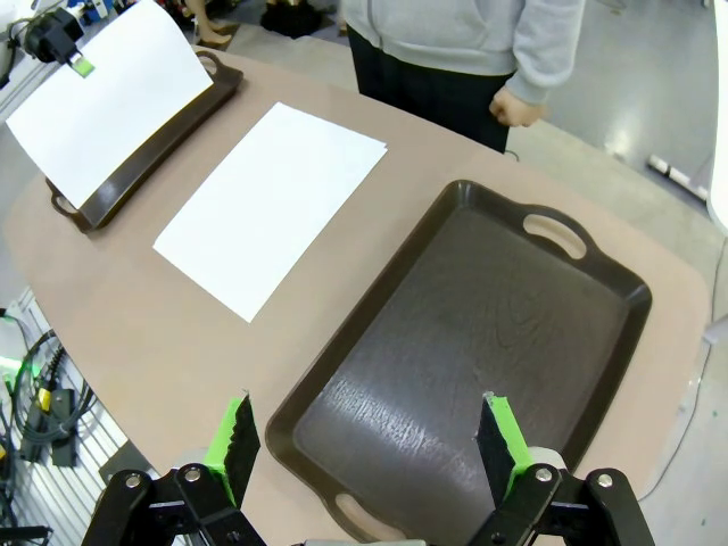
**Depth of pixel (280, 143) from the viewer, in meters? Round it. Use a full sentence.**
The camera sees pixel (280, 143) at a depth of 0.58 meters.

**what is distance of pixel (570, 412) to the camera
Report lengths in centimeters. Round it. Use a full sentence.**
Seen from the camera, pixel (570, 412) lies at a depth of 39 centimeters.

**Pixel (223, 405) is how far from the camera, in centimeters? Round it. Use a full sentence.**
Pixel (223, 405) has a depth from the camera of 44 centimeters.

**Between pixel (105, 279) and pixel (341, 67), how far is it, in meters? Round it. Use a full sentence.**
The segment joining pixel (341, 67) and pixel (105, 279) has a length of 1.83 meters.

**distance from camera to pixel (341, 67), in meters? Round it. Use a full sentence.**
Pixel (341, 67) appears at a camera distance of 1.94 meters.

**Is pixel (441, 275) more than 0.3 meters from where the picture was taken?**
yep

